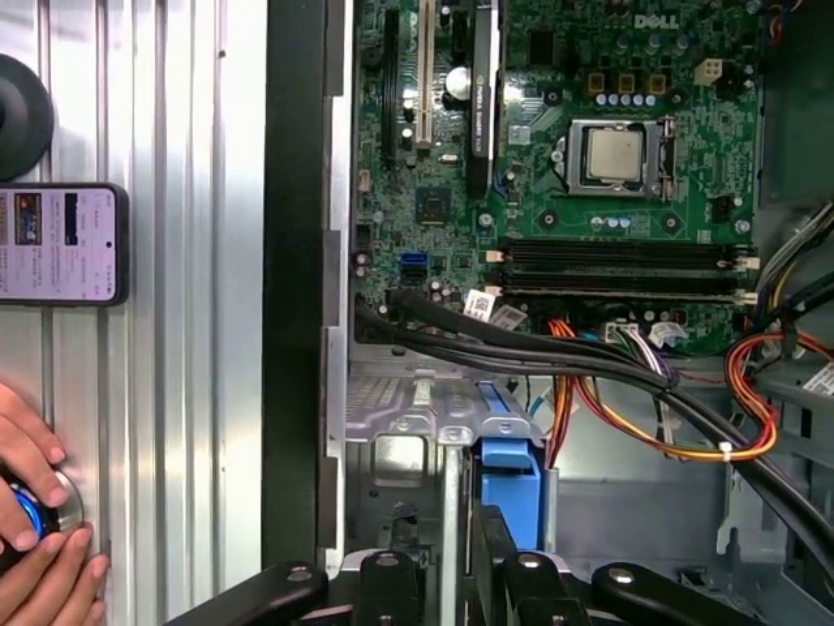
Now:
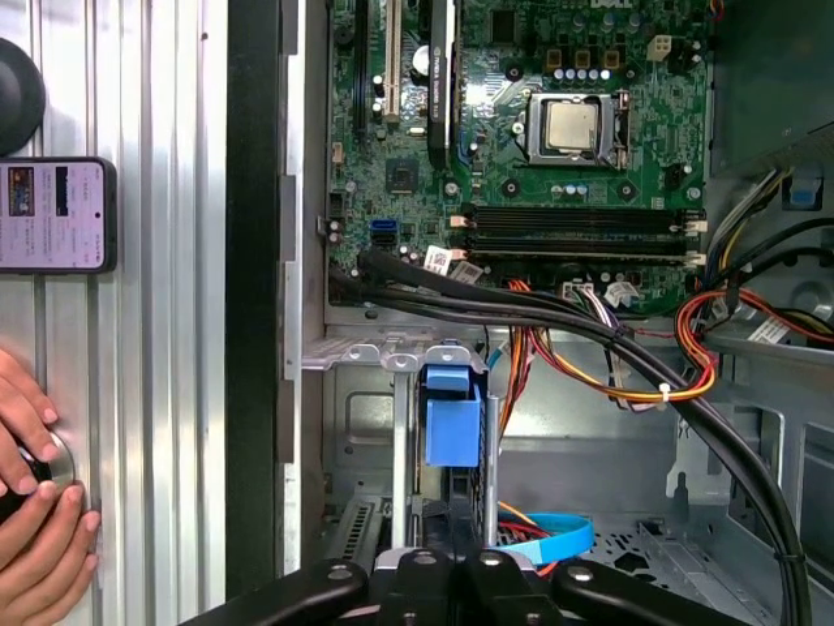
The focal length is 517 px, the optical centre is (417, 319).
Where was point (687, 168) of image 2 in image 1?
[737, 201]
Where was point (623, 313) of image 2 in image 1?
[666, 353]
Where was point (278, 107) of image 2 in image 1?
[322, 156]
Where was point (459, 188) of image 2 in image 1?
[493, 219]
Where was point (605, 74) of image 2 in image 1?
[650, 100]
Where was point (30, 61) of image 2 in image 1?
[38, 80]
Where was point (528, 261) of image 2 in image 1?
[568, 299]
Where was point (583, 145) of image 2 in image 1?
[626, 175]
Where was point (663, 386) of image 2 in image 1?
[724, 445]
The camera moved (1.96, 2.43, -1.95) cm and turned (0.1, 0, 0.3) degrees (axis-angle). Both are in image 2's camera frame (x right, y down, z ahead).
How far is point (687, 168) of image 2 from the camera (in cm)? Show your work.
Match in image 1: (737, 201)
Lens distortion: small
Corrected for the turn = (737, 201) rotated by (-0.1, 0, -0.3) degrees = (736, 200)
Parallax in x = 736 - 687 = 49 px
Pixels from centre = 736 - 417 = 319 px
Depth = (focal length · move right - pixels from centre · move ahead) / parallax = (517 · 1.96 - 319 · (-1.95)) / 49 = (1013.32 - (-622.05)) / 49 = 1635.37 / 49 = 33.4 cm
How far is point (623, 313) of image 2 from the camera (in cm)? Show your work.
Match in image 1: (666, 353)
Lens distortion: small
Corrected for the turn = (666, 353) rotated by (-0.1, 0, -0.3) degrees = (666, 353)
Parallax in x = 666 - 623 = 43 px
Pixels from centre = 666 - 417 = 249 px
Depth = (focal length · move right - pixels from centre · move ahead) / parallax = (517 · 1.96 - 249 · (-1.95)) / 43 = (1013.32 - (-485.55)) / 43 = 1498.87 / 43 = 34.9 cm
